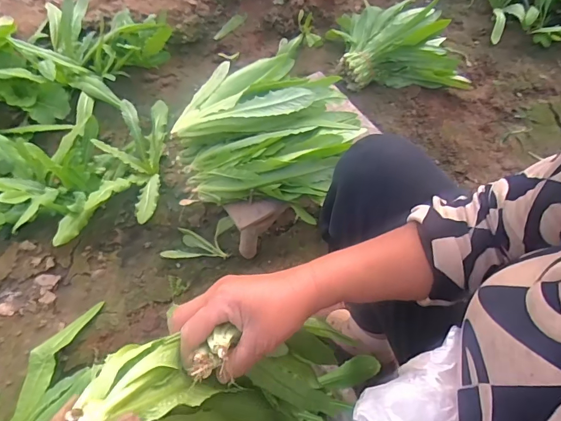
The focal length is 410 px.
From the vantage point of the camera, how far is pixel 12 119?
42.37 inches

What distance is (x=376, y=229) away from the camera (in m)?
0.461

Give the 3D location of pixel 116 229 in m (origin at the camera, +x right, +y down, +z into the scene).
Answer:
(-0.366, 0.043, 0.923)

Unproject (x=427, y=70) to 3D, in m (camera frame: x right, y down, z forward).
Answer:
(0.403, -0.384, 1.106)

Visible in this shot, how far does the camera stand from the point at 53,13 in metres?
1.144

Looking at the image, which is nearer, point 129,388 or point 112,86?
point 129,388

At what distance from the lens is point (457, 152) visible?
99.7 cm

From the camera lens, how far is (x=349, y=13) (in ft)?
4.153

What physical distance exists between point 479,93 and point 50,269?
1.145 metres

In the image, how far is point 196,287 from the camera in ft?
2.736

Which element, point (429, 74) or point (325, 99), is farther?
point (429, 74)

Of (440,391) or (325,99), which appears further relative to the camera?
(325,99)

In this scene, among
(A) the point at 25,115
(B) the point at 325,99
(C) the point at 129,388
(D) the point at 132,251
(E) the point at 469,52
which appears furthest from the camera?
(E) the point at 469,52

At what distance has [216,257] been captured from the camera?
2.891 feet

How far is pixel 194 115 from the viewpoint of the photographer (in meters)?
0.705

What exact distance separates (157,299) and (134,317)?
54mm

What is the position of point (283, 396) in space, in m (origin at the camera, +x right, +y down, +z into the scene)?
(0.003, 0.186, 0.407)

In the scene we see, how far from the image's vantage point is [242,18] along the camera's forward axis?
4.097 feet

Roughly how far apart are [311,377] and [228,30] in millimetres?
1122

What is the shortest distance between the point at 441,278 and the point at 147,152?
33.35 inches

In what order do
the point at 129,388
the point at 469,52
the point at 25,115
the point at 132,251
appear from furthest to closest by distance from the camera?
the point at 469,52 > the point at 25,115 > the point at 132,251 > the point at 129,388

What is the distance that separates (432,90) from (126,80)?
2.732 feet

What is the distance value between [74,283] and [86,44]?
70.6 centimetres
